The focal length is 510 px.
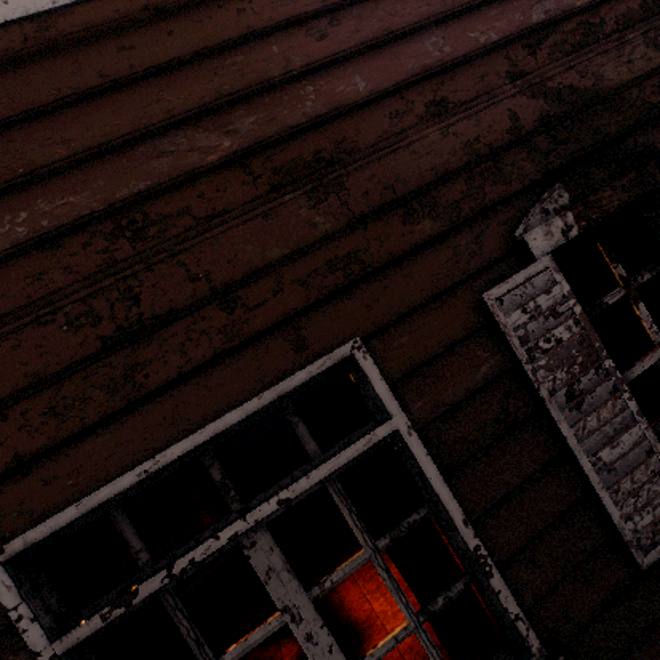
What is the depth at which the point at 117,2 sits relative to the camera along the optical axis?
2077 mm

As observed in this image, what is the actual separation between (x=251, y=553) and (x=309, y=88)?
185 centimetres

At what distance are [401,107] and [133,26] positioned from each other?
1.09 metres

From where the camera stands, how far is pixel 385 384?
6.53ft

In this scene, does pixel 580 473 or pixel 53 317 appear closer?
pixel 53 317

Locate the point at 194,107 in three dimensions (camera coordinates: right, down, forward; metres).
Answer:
(-0.51, -0.86, 2.06)

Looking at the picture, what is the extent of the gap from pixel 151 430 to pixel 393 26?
6.42 ft

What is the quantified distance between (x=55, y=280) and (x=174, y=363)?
49 centimetres

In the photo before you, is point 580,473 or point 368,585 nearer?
point 580,473

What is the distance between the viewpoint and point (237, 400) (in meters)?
1.93

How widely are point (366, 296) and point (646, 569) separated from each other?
172 cm

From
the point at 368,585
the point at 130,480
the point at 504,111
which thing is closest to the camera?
the point at 130,480

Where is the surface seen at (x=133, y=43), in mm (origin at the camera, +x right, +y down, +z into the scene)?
(-735, -1091, 2068)

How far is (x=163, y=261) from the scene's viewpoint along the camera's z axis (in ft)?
6.43

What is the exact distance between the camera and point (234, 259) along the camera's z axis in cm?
200

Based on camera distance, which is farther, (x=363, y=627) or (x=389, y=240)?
(x=363, y=627)

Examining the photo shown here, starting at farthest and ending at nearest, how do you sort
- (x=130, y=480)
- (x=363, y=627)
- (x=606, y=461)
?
(x=363, y=627) → (x=606, y=461) → (x=130, y=480)

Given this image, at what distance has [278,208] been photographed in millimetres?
2051

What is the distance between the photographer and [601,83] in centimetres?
239

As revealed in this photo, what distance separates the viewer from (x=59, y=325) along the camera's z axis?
188 centimetres

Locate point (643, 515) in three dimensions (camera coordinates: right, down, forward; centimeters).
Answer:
(136, 80, 206)

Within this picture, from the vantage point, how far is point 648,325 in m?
2.29

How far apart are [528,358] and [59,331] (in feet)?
5.80
